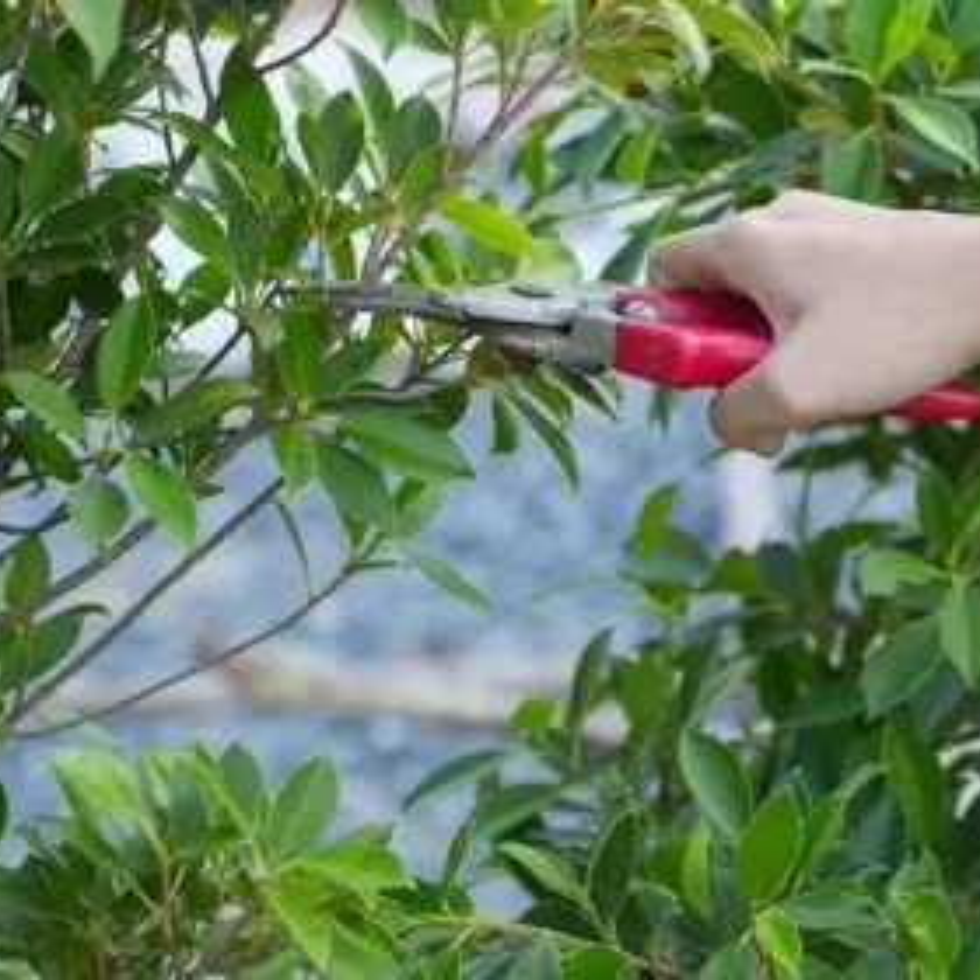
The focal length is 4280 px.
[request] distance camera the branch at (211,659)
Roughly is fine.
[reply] ~145 centimeters
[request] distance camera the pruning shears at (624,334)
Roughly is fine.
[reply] ~128 centimeters
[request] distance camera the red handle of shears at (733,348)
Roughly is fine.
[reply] ~128 centimeters
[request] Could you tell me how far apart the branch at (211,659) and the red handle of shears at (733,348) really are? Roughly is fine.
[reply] ~26 centimeters
